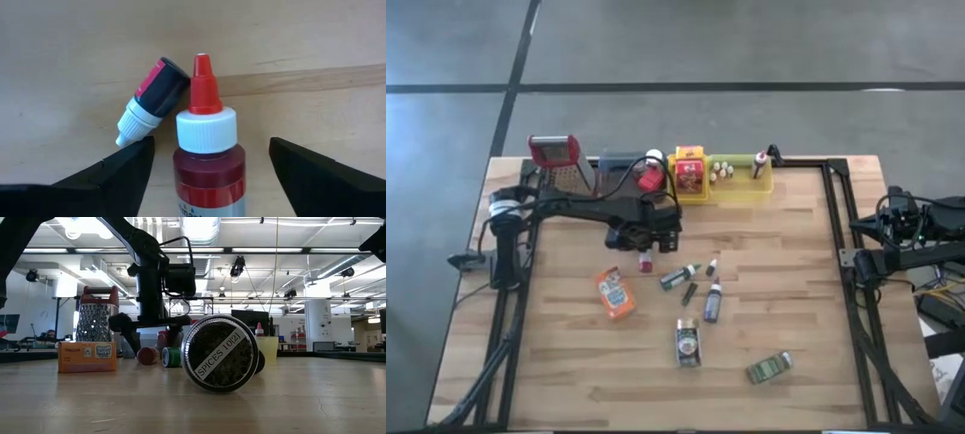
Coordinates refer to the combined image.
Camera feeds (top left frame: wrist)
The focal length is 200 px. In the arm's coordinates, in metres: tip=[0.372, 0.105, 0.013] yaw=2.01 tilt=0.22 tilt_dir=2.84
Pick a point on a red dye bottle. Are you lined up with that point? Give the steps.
Red dye bottle: pixel (208, 162)
Going straight down, the gripper lands at: (213, 144)
Gap right in the image ≈ -0.007 m
Gap up in the image ≈ 0.001 m
Image right, in the arm's axes = (cos(yaw), sin(yaw)) = (cos(2.01), sin(2.01)) = (-0.425, 0.905)
Image up, in the arm's axes = (-sin(yaw), cos(yaw)) = (-0.905, -0.425)
Move = gap right × image right + gap up × image up = -0.007 × (-0.425, 0.905) + 0.001 × (-0.905, -0.425) = (0.002, -0.007) m
Target = tip + move = (0.372, 0.105) + (0.002, -0.007) = (0.374, 0.098) m
Distance to move = √(0.002² + (-0.007)²) = 0.007 m
Lined up (within 0.02 m)? 0.007 < 0.02, so yes
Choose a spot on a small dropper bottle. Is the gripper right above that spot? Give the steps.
Small dropper bottle: pixel (154, 95)
Going straight down, the gripper lands at: (213, 144)
Gap right in the image ≈ -0.029 m
Gap up in the image ≈ 0.029 m
Image right, in the arm's axes = (cos(yaw), sin(yaw)) = (cos(2.01), sin(2.01)) = (-0.425, 0.905)
Image up, in the arm's axes = (-sin(yaw), cos(yaw)) = (-0.905, -0.425)
Move = gap right × image right + gap up × image up = -0.029 × (-0.425, 0.905) + 0.029 × (-0.905, -0.425) = (-0.014, -0.039) m
Target = tip + move = (0.372, 0.105) + (-0.014, -0.039) = (0.358, 0.066) m
Distance to move = √((-0.014)² + (-0.039)²) = 0.041 m
Lined up (within 0.02 m)? 0.041 ≥ 0.02, so no
